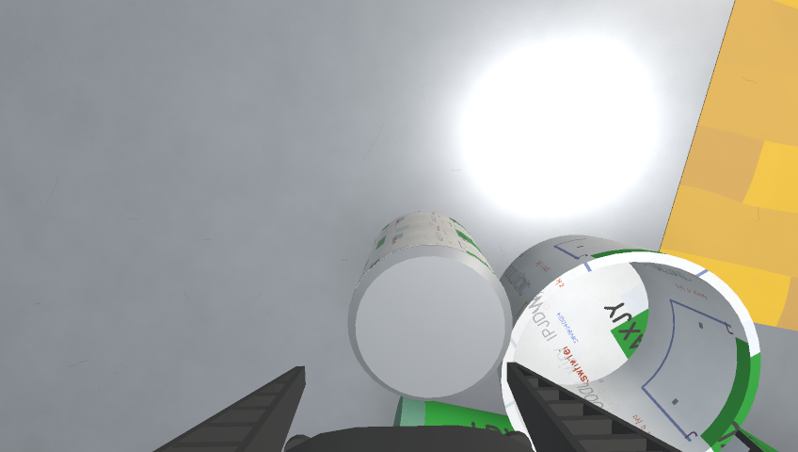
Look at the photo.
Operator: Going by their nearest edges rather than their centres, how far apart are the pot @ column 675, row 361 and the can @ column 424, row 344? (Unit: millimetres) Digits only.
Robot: 5
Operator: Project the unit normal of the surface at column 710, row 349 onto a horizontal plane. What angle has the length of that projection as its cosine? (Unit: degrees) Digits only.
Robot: 5
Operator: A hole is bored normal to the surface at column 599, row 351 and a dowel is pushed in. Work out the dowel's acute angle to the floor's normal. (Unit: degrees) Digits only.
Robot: 0
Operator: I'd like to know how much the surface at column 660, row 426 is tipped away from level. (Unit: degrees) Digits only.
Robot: 84
